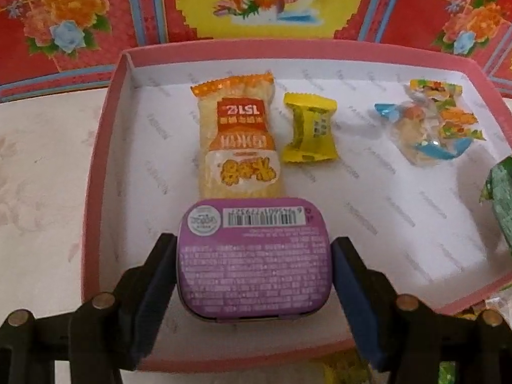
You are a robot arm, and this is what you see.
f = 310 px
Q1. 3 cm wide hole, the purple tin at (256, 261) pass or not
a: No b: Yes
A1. a

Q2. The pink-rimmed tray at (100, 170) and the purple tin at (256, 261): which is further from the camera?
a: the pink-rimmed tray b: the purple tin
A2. a

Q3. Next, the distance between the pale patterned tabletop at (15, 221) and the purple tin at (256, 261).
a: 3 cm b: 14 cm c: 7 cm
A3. b

